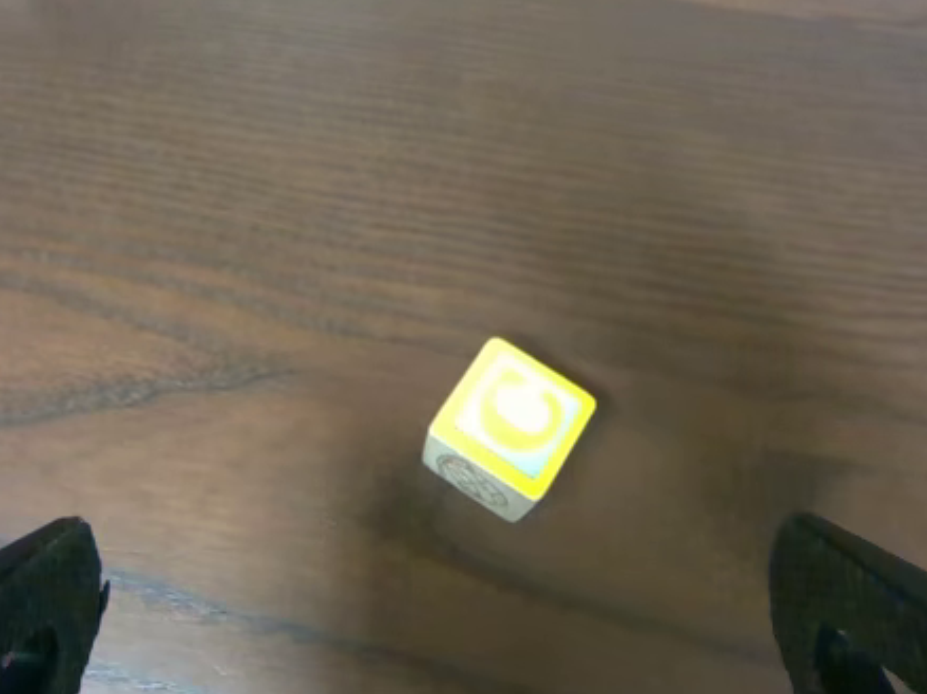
* **the block at 506,426 L/R of the fingertips:** Right.
* **forward gripper travel left to the block at 506,426:** 0.062 m.
